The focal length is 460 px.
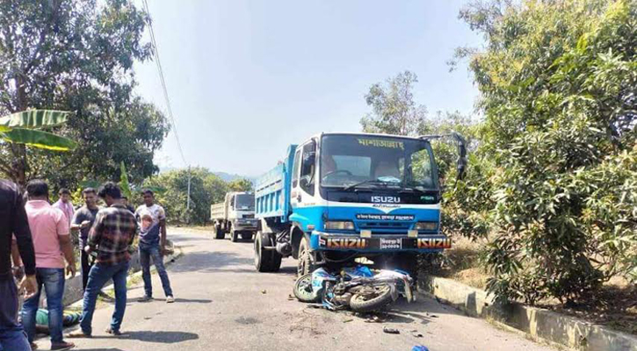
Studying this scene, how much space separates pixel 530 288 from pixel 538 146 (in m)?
2.03

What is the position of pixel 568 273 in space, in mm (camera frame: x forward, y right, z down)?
(5559, 3027, 1184)

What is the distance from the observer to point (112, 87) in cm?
1363

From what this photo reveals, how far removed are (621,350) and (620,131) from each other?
2396 millimetres

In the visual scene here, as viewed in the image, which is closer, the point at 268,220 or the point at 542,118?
the point at 542,118

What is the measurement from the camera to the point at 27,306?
4.47m

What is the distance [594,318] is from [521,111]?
253 cm

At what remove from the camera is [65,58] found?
483 inches

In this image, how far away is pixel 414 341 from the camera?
5094mm

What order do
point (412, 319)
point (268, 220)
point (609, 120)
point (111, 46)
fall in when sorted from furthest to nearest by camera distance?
point (111, 46)
point (268, 220)
point (412, 319)
point (609, 120)

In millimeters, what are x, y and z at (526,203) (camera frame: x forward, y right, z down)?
(5047, 2285, 304)

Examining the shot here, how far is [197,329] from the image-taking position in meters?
5.52

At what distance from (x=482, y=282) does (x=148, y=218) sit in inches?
217

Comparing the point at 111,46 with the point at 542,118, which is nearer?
the point at 542,118

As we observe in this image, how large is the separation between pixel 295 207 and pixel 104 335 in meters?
3.71

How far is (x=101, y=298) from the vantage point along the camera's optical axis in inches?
299

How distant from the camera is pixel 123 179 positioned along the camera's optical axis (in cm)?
1388

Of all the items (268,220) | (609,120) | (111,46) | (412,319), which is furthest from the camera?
(111,46)

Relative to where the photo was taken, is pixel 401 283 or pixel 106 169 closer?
pixel 401 283

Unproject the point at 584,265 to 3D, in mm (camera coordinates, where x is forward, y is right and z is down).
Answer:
(5449, 3155, 1067)

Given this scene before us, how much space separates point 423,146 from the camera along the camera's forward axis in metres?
7.61

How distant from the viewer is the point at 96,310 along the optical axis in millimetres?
6793

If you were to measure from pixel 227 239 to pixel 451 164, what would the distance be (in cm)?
1950
